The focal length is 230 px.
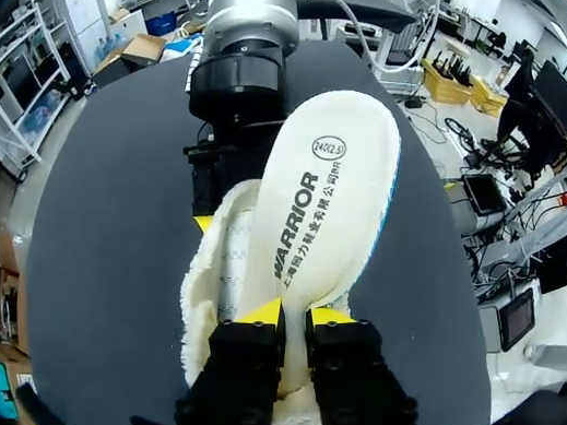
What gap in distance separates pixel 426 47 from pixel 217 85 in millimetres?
2406

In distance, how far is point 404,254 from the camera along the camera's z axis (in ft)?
0.704

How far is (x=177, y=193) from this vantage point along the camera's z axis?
0.251 meters

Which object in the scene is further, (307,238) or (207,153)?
(207,153)

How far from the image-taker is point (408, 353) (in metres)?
0.169

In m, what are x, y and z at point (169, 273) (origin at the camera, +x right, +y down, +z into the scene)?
(-0.117, 0.061, 0.210)

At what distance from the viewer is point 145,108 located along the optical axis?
0.333 meters

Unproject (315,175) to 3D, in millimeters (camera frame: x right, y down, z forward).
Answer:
(15, -18, 109)

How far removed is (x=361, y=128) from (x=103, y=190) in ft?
1.113

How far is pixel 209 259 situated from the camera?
162 millimetres

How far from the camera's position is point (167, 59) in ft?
2.705

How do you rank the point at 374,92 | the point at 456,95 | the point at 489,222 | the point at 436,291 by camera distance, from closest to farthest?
the point at 436,291 → the point at 374,92 → the point at 489,222 → the point at 456,95

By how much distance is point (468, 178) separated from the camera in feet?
2.448

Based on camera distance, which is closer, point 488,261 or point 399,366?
point 399,366

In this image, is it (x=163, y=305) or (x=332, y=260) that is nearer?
(x=332, y=260)

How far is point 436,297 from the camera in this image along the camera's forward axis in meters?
0.191

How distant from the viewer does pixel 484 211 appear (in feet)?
2.241

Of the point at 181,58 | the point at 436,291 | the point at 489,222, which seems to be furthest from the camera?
the point at 489,222

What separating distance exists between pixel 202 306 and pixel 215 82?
5.89 inches

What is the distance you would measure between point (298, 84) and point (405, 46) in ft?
5.500

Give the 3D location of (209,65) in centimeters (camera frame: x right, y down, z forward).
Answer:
(-4.8, -9.4, 12.0)

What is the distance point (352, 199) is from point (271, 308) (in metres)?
0.060

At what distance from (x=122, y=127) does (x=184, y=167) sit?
0.195 metres
